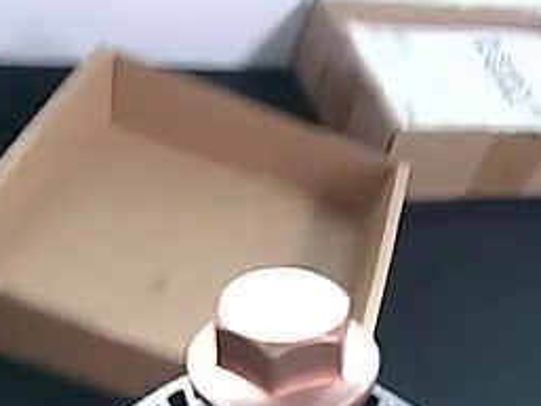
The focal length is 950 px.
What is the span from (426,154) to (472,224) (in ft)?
0.17

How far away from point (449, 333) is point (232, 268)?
0.371 feet

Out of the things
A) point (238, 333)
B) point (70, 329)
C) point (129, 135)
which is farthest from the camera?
point (129, 135)

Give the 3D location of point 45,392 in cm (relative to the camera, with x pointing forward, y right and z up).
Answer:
(37.1, -8.5, -7.2)

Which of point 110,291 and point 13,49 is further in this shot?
point 13,49

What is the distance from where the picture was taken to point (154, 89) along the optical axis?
49.2 centimetres

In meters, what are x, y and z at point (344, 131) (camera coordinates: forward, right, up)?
(0.538, 0.042, 0.040)

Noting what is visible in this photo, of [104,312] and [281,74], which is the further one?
[281,74]

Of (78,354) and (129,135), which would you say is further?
(129,135)

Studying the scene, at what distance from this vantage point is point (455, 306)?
18.96 inches

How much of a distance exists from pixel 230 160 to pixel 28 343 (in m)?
0.16

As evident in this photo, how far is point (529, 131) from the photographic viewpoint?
1.815ft

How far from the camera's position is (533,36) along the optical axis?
25.06 inches

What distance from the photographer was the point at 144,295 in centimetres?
41.5

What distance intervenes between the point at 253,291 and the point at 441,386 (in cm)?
33.4

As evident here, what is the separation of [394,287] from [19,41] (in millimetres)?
231

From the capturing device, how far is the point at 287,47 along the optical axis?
0.58 meters

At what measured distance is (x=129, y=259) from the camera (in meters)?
0.43

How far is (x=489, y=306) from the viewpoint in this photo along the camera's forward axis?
0.49 meters

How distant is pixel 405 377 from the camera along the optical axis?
433 mm

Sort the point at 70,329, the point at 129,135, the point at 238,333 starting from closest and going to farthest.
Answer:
the point at 238,333 < the point at 70,329 < the point at 129,135

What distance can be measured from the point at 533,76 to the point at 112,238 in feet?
1.03

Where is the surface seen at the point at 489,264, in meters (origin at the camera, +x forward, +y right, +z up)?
(0.516, 0.120, -0.033)
